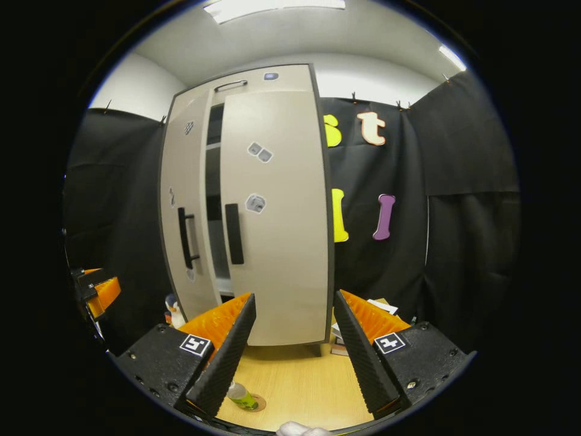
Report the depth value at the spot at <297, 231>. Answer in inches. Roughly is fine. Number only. 16
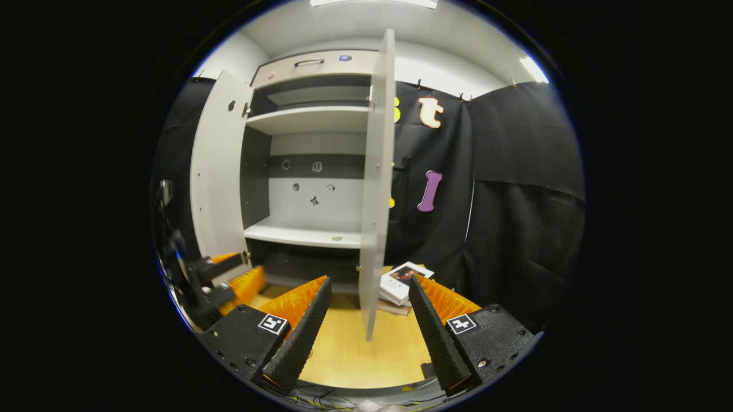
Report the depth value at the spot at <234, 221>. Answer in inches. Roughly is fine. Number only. 19
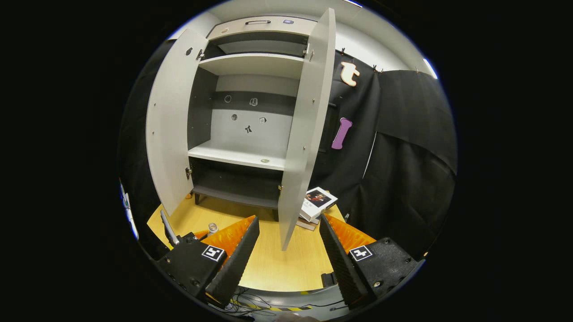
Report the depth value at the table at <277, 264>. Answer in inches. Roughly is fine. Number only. 16
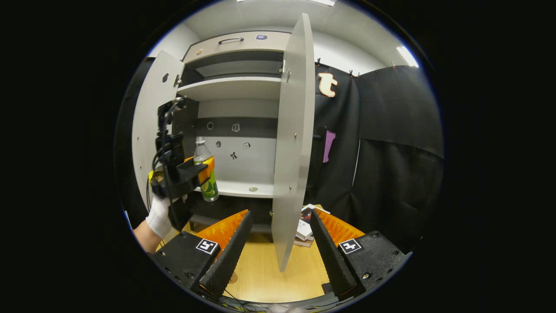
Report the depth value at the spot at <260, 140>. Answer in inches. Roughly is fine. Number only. 25
